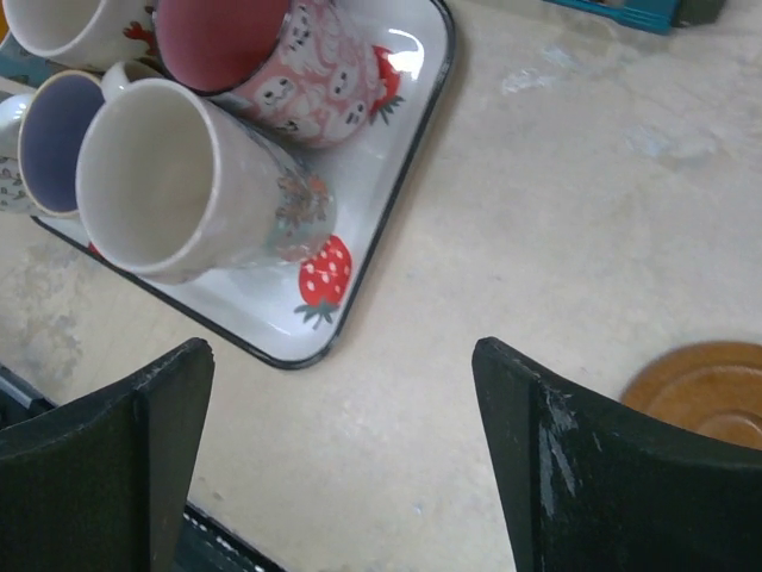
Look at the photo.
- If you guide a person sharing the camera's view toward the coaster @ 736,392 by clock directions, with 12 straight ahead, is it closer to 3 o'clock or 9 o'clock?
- 3 o'clock
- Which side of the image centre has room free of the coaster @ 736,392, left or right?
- Left
